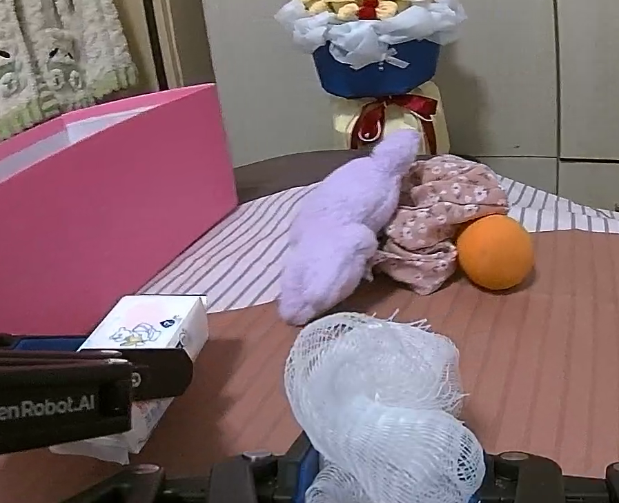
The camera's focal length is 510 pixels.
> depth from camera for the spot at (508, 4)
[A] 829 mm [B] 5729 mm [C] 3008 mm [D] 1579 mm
A
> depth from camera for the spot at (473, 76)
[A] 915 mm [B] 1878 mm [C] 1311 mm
A
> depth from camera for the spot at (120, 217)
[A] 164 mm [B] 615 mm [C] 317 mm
C
